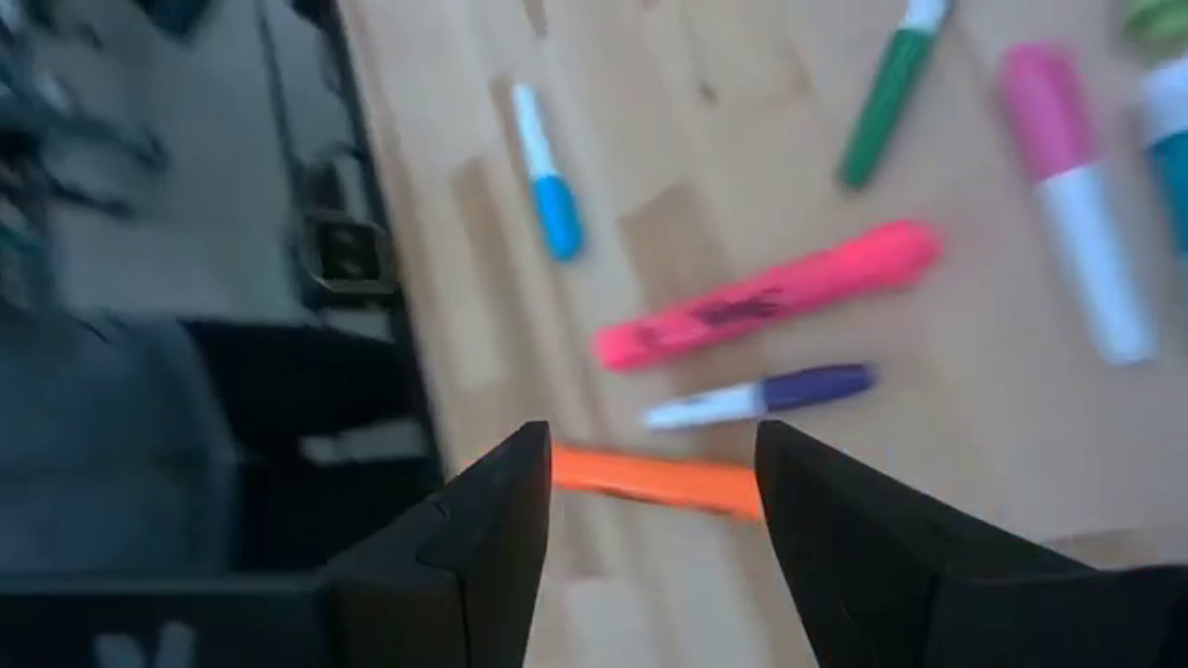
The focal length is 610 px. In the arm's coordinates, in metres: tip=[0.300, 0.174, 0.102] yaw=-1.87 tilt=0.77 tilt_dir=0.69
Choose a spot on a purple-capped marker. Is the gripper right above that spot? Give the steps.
Purple-capped marker: pixel (826, 383)
Spot straight below the gripper: (843, 406)
Offset right in the picture ≈ -0.002 m
Offset up in the picture ≈ 0.008 m
Picture right, in the arm's axes = (cos(yaw), sin(yaw)) = (cos(-1.87), sin(-1.87)) = (-0.295, -0.956)
Picture up, in the arm's axes = (-sin(yaw), cos(yaw)) = (0.956, -0.295)
Move = offset right * picture right + offset up * picture up = -0.002 * (-0.295, -0.956) + 0.008 * (0.956, -0.295) = (0.008, 0.000) m
New position = tip + move = (0.300, 0.174) + (0.008, 0.000) = (0.308, 0.174) m
Length of the move = sqrt(0.008^2 + 0.000^2) = 0.008 m
Lined up (within 0.02 m)? 0.008 < 0.02, so yes
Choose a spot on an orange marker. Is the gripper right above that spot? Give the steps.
Orange marker: pixel (715, 488)
Spot straight below the gripper: (843, 406)
Offset right in the picture ≈ -0.039 m
Offset up in the picture ≈ -0.030 m
Picture right, in the arm's axes = (cos(yaw), sin(yaw)) = (cos(-1.87), sin(-1.87)) = (-0.295, -0.956)
Picture up, in the arm's axes = (-sin(yaw), cos(yaw)) = (0.956, -0.295)
Move = offset right * picture right + offset up * picture up = -0.039 * (-0.295, -0.956) + (-0.030) * (0.956, -0.295) = (-0.017, 0.046) m
New position = tip + move = (0.300, 0.174) + (-0.017, 0.046) = (0.283, 0.220) m
Length of the move = sqrt((-0.017)^2 + 0.046^2) = 0.049 m
Lined up (within 0.02 m)? 0.049 >= 0.02, so no
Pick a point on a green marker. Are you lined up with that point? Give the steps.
Green marker: pixel (910, 49)
Spot straight below the gripper: (843, 406)
Offset right in the picture ≈ 0.023 m
Offset up in the picture ≈ 0.105 m
Picture right, in the arm's axes = (cos(yaw), sin(yaw)) = (cos(-1.87), sin(-1.87)) = (-0.295, -0.956)
Picture up, in the arm's axes = (-sin(yaw), cos(yaw)) = (0.956, -0.295)
Move = offset right * picture right + offset up * picture up = 0.023 * (-0.295, -0.956) + 0.105 * (0.956, -0.295) = (0.094, -0.053) m
New position = tip + move = (0.300, 0.174) + (0.094, -0.053) = (0.394, 0.121) m
Length of the move = sqrt(0.094^2 + (-0.053)^2) = 0.108 m
Lined up (within 0.02 m)? 0.108 >= 0.02, so no
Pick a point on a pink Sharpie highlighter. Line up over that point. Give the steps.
Pink Sharpie highlighter: pixel (880, 260)
Spot straight below the gripper: (843, 406)
Offset right in the picture ≈ 0.015 m
Offset up in the picture ≈ 0.043 m
Picture right, in the arm's axes = (cos(yaw), sin(yaw)) = (cos(-1.87), sin(-1.87)) = (-0.295, -0.956)
Picture up, in the arm's axes = (-sin(yaw), cos(yaw)) = (0.956, -0.295)
Move = offset right * picture right + offset up * picture up = 0.015 * (-0.295, -0.956) + 0.043 * (0.956, -0.295) = (0.037, -0.027) m
New position = tip + move = (0.300, 0.174) + (0.037, -0.027) = (0.337, 0.147) m
Length of the move = sqrt(0.037^2 + (-0.027)^2) = 0.046 m
Lined up already (within 0.02 m)? 0.046 >= 0.02, so no
